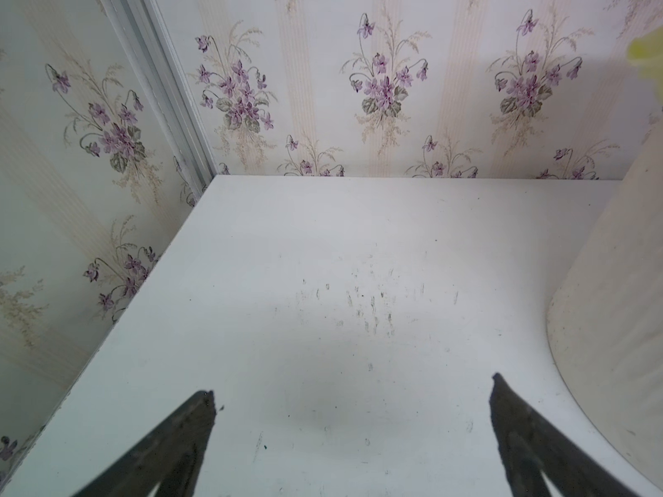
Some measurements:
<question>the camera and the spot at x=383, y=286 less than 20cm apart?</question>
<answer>Nope</answer>
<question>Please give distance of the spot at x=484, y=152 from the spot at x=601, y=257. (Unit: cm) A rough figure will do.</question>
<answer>The distance is about 31cm.</answer>
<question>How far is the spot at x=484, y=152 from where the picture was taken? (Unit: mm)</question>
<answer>Around 449mm.</answer>
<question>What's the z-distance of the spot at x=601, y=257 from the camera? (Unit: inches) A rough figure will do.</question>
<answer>Close to 8in.</answer>
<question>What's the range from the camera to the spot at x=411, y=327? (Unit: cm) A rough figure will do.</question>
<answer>Its depth is about 29cm.</answer>
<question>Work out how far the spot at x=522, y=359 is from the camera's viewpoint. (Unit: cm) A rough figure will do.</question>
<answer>Approximately 25cm.</answer>
